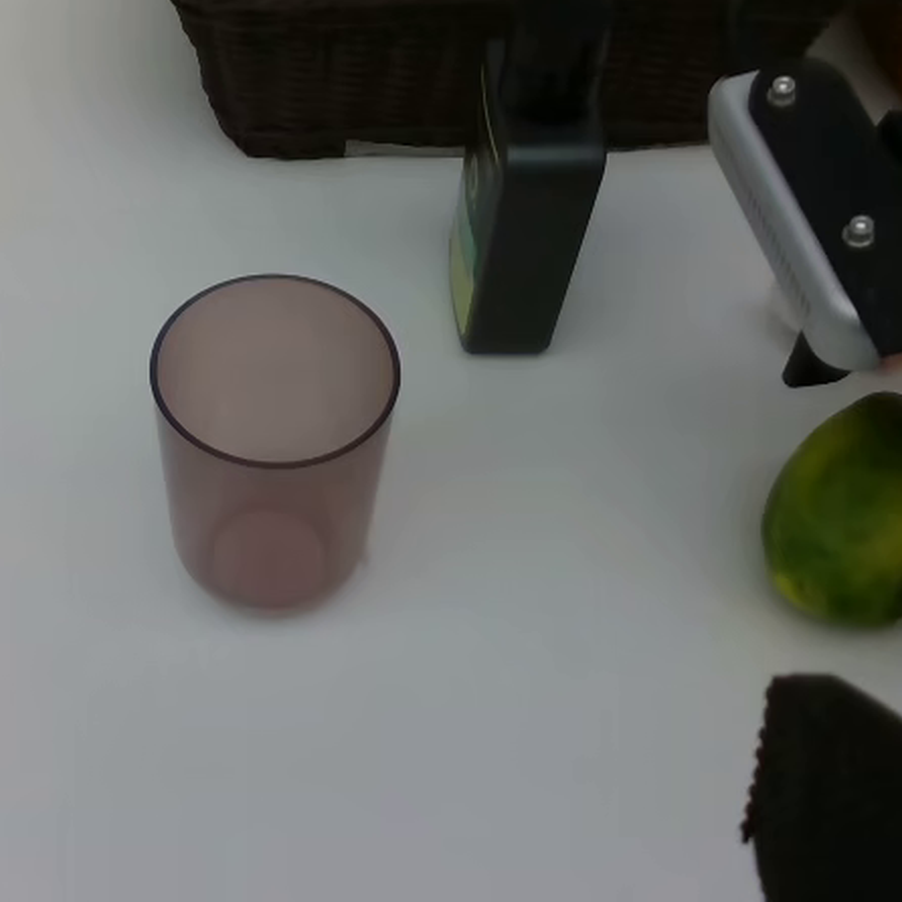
Q1. If you reflected this image in a mirror held along its side edge, would the reflection show the dark green bottle at (532, 215) to the right or left of the purple-brown cup?
A1. left

Q2. Shifting the dark green bottle at (532, 215) which way, right or left in the camera view, would widen the horizontal gap between it and the purple-brown cup?
A2. right

